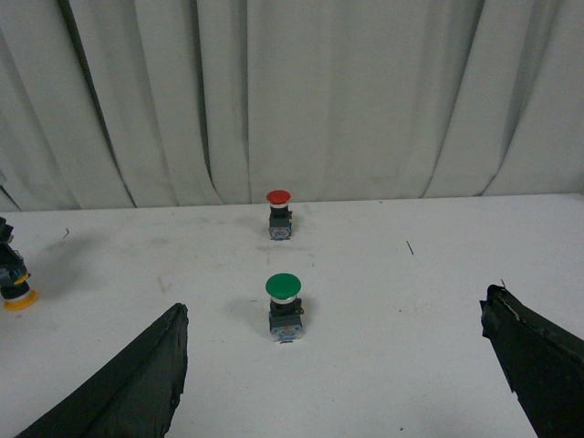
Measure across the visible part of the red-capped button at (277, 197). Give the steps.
True size ≈ 3.7 cm
Edge pixels: (266, 197), (290, 197)
Apparent size = 290 - 266 = 24 px
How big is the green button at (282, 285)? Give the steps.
True size ≈ 3.6 cm
Edge pixels: (268, 293), (298, 278)
Apparent size = √((298 - 268)² + (293 - 278)²) = 34 px
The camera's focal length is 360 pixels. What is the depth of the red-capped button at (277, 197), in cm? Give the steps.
Depth = focal length × true size / apparent size = 360 × 3.7 / 24 = 55.5 cm
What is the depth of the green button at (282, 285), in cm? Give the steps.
Depth = focal length × true size / apparent size = 360 × 3.6 / 34 = 38.1 cm
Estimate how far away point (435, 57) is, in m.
0.55
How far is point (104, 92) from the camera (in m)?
0.56
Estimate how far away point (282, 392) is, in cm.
36.3
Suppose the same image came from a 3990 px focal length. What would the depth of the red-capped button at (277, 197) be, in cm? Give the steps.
Depth = focal length × true size / apparent size = 3990 × 3.7 / 24 = 615.1 cm
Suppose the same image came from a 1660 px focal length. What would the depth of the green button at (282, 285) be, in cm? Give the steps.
Depth = focal length × true size / apparent size = 1660 × 3.6 / 34 = 175.8 cm
